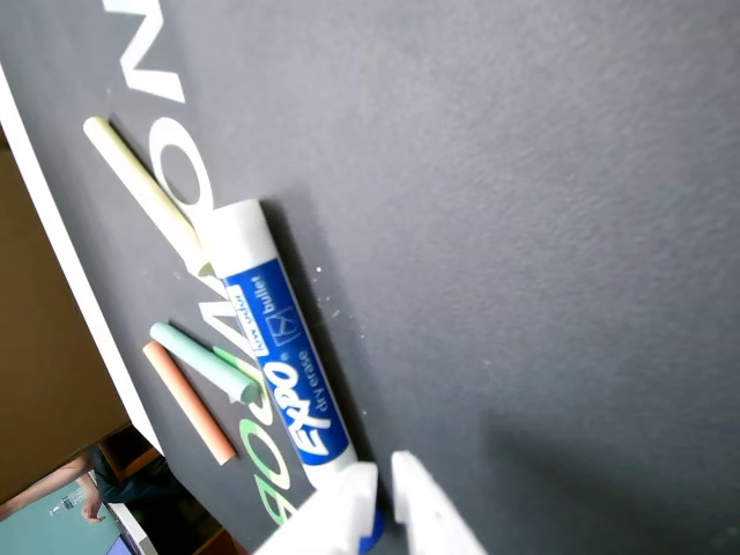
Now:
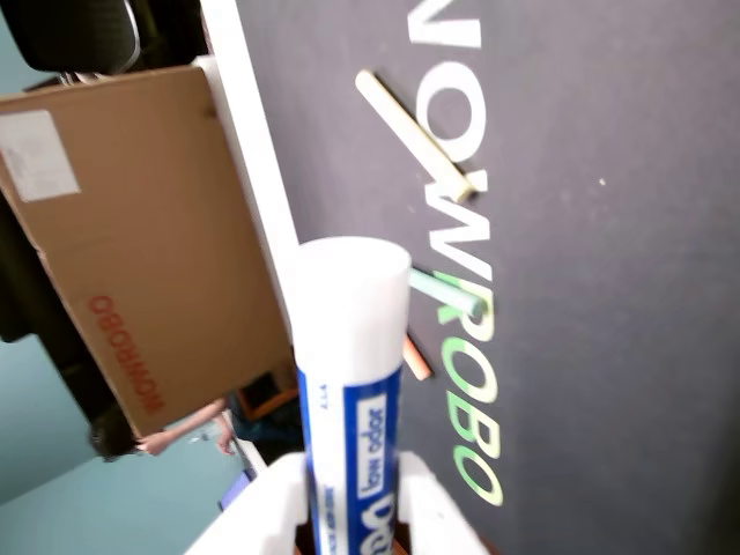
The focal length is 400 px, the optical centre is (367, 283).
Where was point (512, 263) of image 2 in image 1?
hidden
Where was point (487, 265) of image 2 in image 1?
[250, 344]
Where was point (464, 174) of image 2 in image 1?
hidden
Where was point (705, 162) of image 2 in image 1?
[392, 258]
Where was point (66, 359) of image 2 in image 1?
out of view
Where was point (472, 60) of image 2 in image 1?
[183, 118]
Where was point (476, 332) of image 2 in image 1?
[261, 415]
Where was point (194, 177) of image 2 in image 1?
out of view
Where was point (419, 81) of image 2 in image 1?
[147, 135]
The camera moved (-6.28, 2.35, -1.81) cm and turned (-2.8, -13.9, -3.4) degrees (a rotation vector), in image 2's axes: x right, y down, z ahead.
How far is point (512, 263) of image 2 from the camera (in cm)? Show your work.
In image 1: hidden, so can't triangulate
Depth ≈ 17.3 cm
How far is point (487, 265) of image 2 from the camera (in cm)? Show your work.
In image 1: (250, 344)
Lens distortion: small
With the camera's turn undone = (250, 344) rotated by (2.8, 13.9, 3.4) degrees = (348, 318)
Parallax in x = 348 - 487 = -139 px
Pixels from centre = 348 - 367 = -19 px
Depth = (focal length · move right - pixels from centre · move ahead) / parallax = (400 · (-6.28) - (-19) · (-1.81)) / (-139) = (-2512 - 34.39) / (-139) = -2546.39 / (-139) = 18.3 cm
